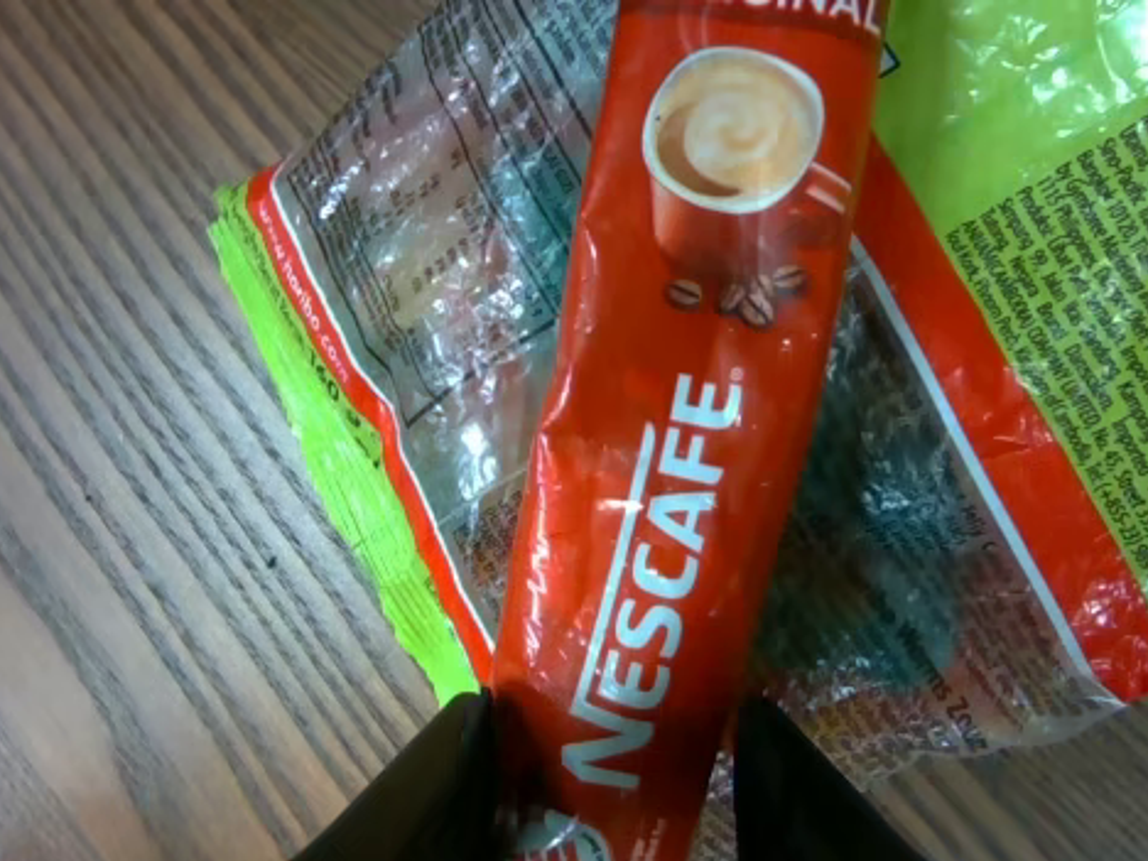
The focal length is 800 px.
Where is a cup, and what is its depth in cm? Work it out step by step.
Position in the image: (749, 197)
Edge pixels: (702, 50), (769, 263)
Apparent size = sqrt((769 - 702)**2 + (263 - 50)**2) = 223 px
True size ~ 2.3 cm
Distance = focal length * true size / apparent size = 800 * 2.3 / 223 = 8.3 cm
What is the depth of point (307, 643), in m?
0.15
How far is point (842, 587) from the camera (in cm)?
9.9
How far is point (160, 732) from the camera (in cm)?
16.2
